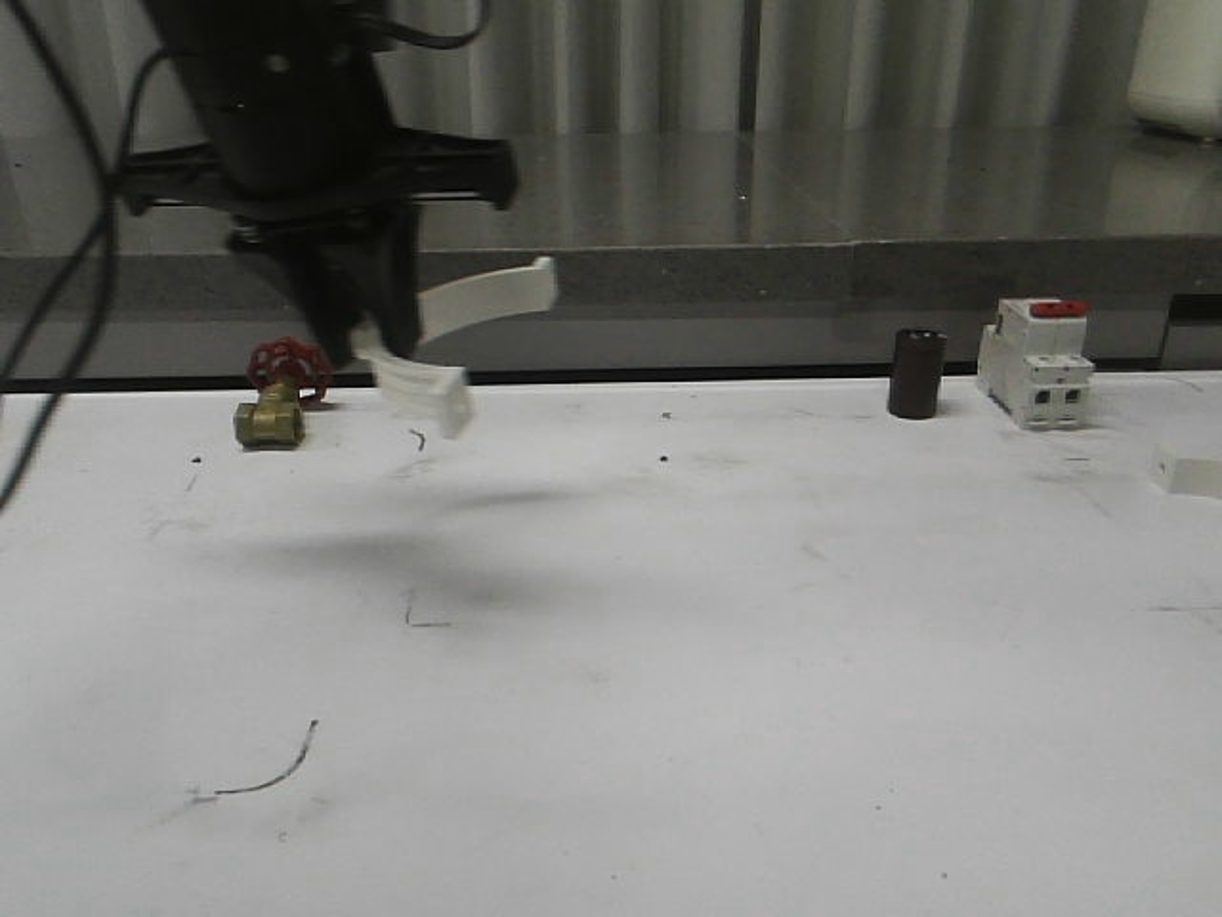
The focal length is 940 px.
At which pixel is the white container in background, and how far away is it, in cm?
(1175, 73), 101.6 cm
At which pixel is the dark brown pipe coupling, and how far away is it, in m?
(919, 354), 0.574 m
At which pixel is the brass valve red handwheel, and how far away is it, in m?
(289, 375), 0.598 m
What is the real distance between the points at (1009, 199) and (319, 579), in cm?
115.7
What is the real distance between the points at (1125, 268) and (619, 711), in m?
0.48
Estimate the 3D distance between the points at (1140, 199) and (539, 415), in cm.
83.8
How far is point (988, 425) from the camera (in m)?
0.59
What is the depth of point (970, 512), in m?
0.49
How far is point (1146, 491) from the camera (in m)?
0.50
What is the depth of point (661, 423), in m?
0.60
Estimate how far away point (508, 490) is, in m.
0.52
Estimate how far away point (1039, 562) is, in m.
0.44
